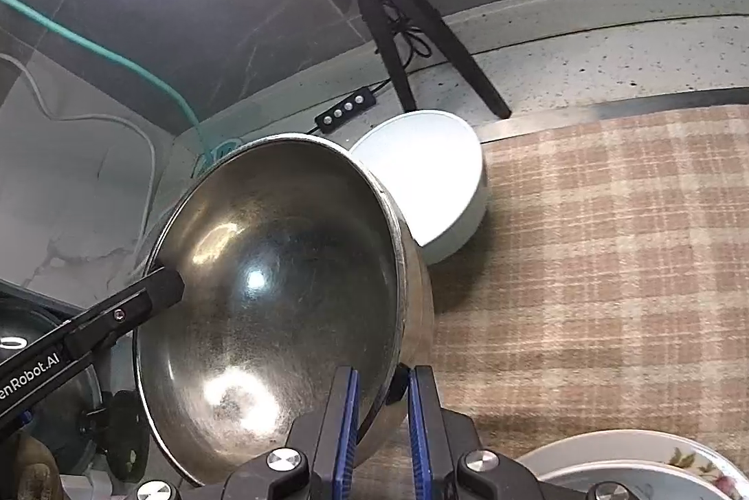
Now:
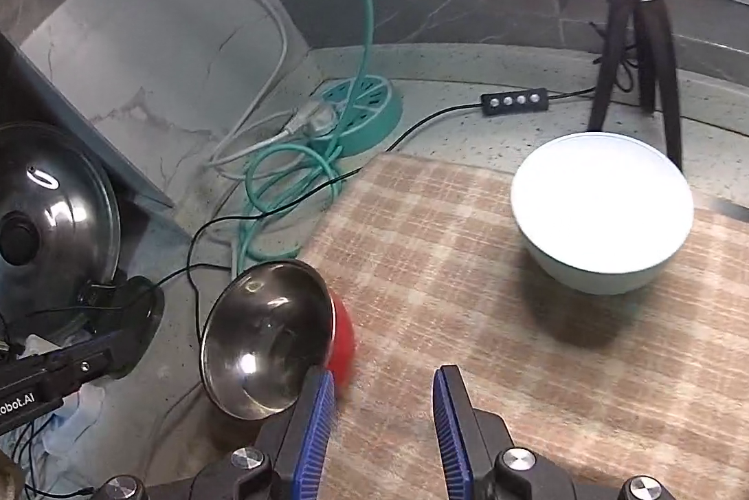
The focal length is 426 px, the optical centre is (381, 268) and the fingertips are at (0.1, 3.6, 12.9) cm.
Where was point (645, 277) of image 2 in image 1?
[466, 228]
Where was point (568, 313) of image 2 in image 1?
[433, 287]
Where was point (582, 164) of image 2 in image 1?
[386, 154]
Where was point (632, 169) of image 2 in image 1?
[421, 140]
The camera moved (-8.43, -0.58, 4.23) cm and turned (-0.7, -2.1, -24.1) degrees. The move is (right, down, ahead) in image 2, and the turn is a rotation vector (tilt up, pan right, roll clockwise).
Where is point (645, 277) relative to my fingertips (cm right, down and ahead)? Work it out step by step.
In image 1: (466, 228)
Lens distortion: too large to triangulate
Depth by eye ≈ 19.2 cm
Right of the camera ≈ 13.8 cm
Down from the camera ≈ 0.5 cm
From the fingertips = (right, down, depth) - fingertips = (13.8, 0.5, 19.2) - (0.1, 3.6, 12.9) = (13.7, -3.1, 6.3) cm
Is that point where the fingertips would close? no
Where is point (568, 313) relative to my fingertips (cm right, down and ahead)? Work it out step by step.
In image 1: (433, 287)
Lens distortion: too large to triangulate
Depth by eye ≈ 24.7 cm
Right of the camera ≈ 11.7 cm
Down from the camera ≈ 2.8 cm
From the fingertips = (right, down, depth) - fingertips = (11.7, 2.8, 24.7) - (0.1, 3.6, 12.9) = (11.6, -0.8, 11.8) cm
Is that point where the fingertips would close? no
